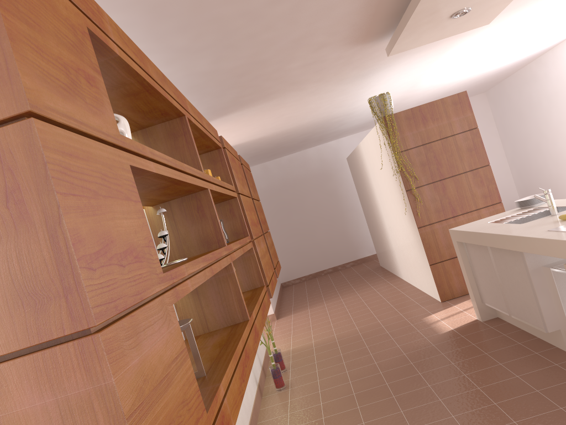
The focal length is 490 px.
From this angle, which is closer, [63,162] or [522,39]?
[63,162]

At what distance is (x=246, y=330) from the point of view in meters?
1.99

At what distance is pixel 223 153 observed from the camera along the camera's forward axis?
322cm

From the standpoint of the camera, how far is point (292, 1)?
2864mm

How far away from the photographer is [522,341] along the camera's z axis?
11.2 feet

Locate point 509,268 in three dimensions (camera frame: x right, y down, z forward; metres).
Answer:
(1.51, 0.37, 3.26)

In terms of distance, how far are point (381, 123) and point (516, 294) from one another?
2.47 m

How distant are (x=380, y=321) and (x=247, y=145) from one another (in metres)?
3.40

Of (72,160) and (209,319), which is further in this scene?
(209,319)

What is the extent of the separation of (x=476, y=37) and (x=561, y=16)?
3.54 ft

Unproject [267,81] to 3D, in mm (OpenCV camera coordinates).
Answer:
(-138, -1147, 4301)

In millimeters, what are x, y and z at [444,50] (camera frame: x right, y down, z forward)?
(1720, -1720, 5215)

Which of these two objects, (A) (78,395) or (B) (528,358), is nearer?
(A) (78,395)

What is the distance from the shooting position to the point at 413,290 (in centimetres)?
597

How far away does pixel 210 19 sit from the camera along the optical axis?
109 inches

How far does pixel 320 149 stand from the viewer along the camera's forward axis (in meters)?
9.79

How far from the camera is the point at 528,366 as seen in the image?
298 cm

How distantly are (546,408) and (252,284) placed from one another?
178 centimetres

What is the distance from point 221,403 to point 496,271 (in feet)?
9.11

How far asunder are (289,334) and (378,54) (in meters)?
3.22

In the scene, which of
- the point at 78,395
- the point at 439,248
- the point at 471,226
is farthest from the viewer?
the point at 439,248

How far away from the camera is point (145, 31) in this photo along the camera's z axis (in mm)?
2655

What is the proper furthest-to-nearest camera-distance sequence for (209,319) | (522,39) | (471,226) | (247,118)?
1. (522,39)
2. (247,118)
3. (471,226)
4. (209,319)
